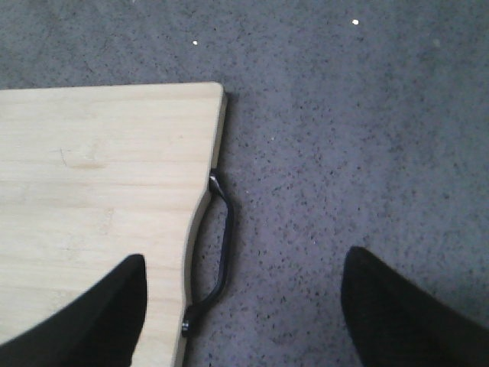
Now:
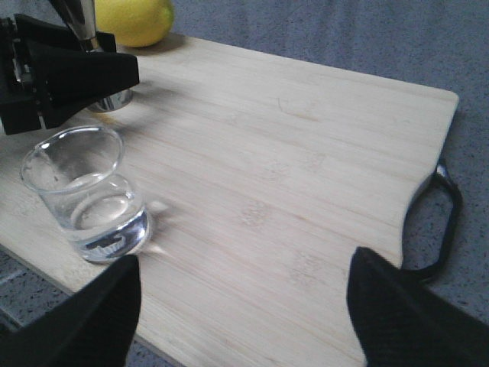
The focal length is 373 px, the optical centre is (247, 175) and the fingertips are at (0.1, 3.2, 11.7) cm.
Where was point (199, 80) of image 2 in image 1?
out of view
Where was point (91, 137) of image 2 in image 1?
out of view
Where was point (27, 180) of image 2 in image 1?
out of view
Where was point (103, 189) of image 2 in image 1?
out of view
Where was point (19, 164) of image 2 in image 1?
out of view
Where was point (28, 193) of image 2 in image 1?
out of view
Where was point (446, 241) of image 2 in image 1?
[226, 256]
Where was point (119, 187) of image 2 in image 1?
out of view
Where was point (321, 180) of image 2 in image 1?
[113, 241]
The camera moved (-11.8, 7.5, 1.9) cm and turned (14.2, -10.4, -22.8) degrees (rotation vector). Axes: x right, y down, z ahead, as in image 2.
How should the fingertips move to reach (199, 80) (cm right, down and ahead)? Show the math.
In image 1: out of view, so can't triangulate
Estimated depth ≈ 34.2 cm
Right of the camera = (x - centre x) · depth / focal length = (199 - 247) · 34.2 / 373 = -4.4 cm
Down from the camera = (y - centre y) · depth / focal length = (80 - 175) · 34.2 / 373 = -8.7 cm
From the fingertips = (right, down, depth) - fingertips = (-4.4, -8.7, 34.2) - (0.1, 3.2, 11.7) = (-4.5, -11.9, 22.5) cm
Would the fingertips close on that exact spot? no
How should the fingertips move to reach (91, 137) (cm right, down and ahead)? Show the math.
In image 1: out of view, so can't triangulate
Estimated depth ≈ 20.7 cm
Right of the camera = (x - centre x) · depth / focal length = (91 - 247) · 20.7 / 373 = -8.7 cm
Down from the camera = (y - centre y) · depth / focal length = (137 - 175) · 20.7 / 373 = -2.1 cm
From the fingertips = (right, down, depth) - fingertips = (-8.7, -2.1, 20.7) - (0.1, 3.2, 11.7) = (-8.8, -5.3, 9.0) cm
Would the fingertips close on that exact spot? no
